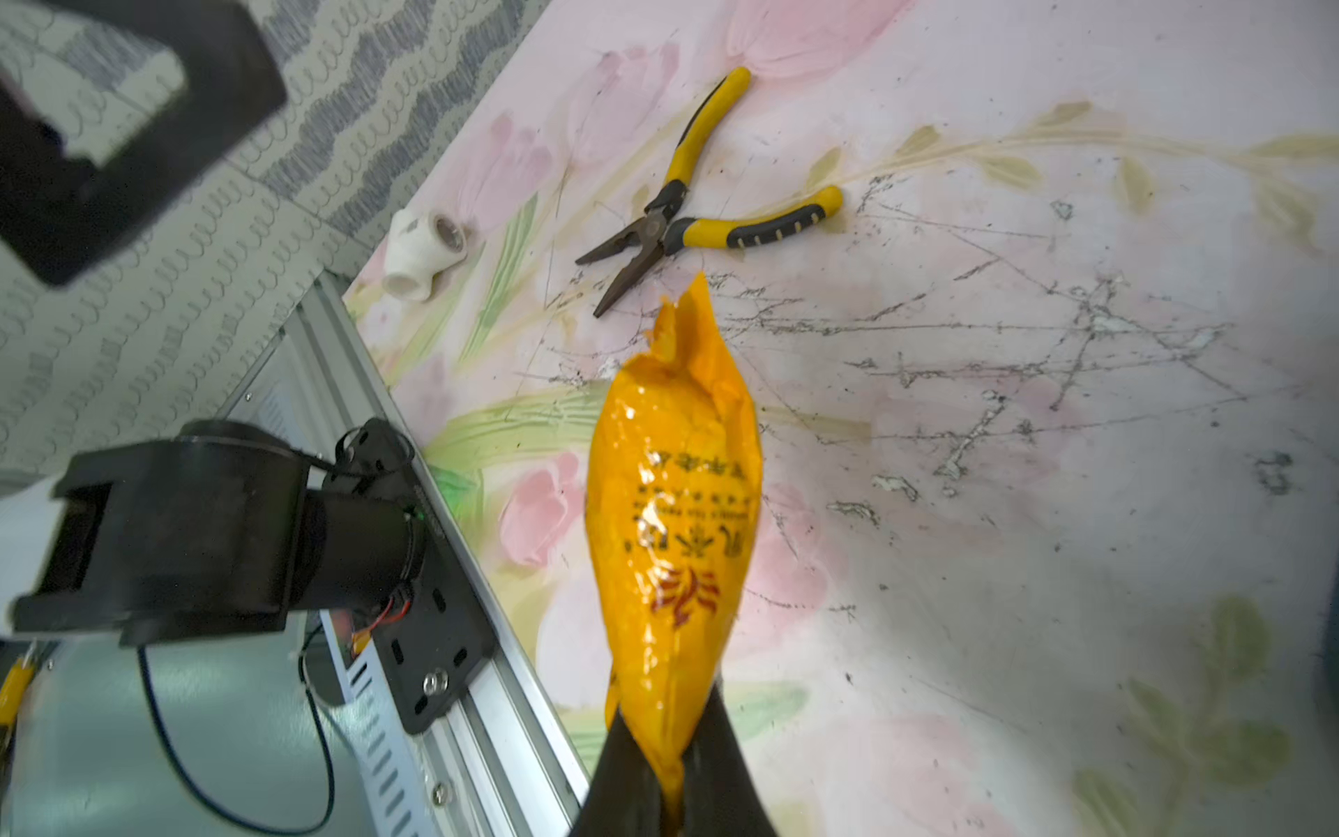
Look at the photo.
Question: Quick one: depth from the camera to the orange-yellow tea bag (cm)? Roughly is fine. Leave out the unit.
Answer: 7

